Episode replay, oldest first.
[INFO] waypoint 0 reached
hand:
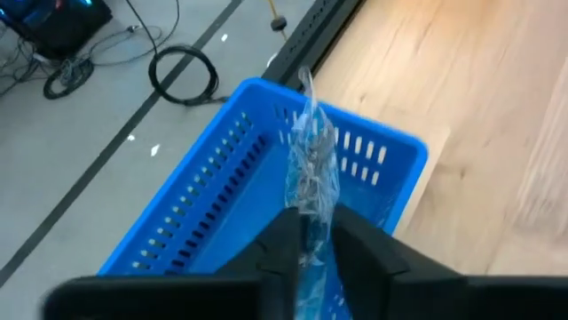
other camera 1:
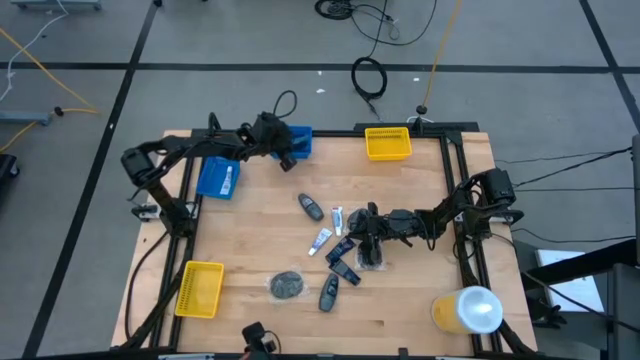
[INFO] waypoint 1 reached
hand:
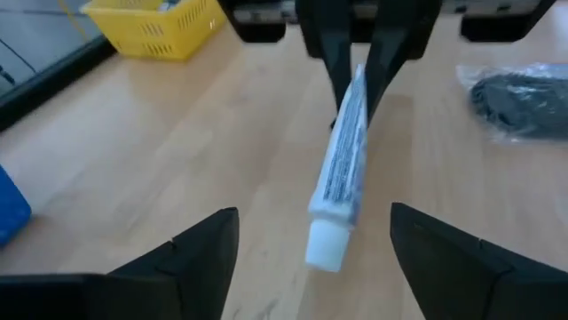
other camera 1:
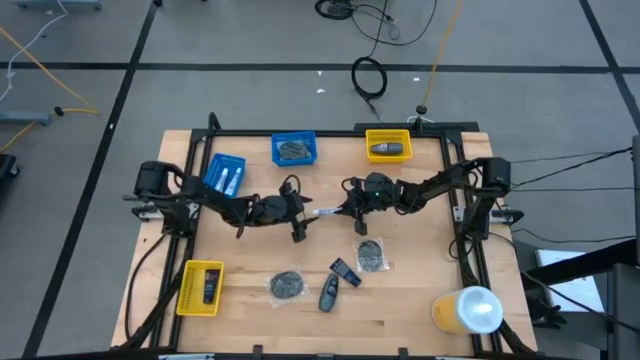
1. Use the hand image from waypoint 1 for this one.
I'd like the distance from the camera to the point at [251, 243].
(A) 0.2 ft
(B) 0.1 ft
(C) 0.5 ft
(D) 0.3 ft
C
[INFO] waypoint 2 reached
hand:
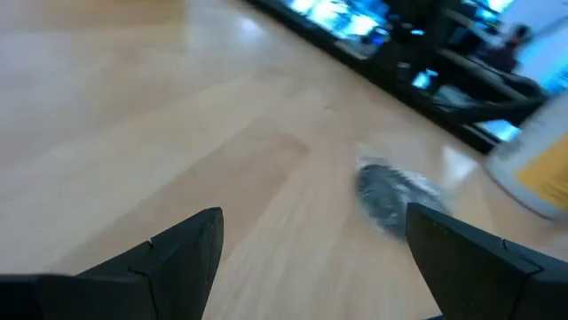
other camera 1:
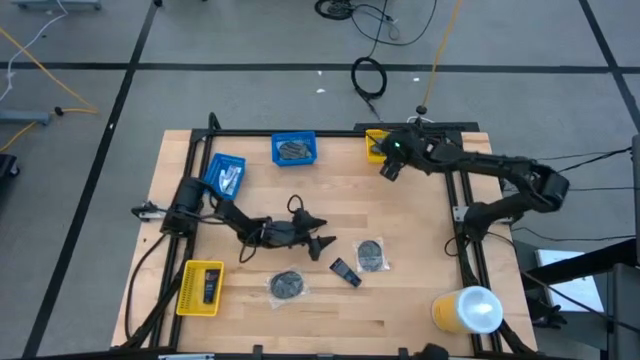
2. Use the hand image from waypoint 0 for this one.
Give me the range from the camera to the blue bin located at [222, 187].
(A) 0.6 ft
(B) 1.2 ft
A
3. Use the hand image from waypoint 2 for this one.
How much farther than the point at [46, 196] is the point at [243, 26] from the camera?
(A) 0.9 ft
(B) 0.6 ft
A
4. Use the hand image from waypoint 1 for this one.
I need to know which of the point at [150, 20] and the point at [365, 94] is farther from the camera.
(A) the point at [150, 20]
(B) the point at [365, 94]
A
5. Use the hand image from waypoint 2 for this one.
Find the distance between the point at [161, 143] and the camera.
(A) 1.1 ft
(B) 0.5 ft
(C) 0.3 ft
B
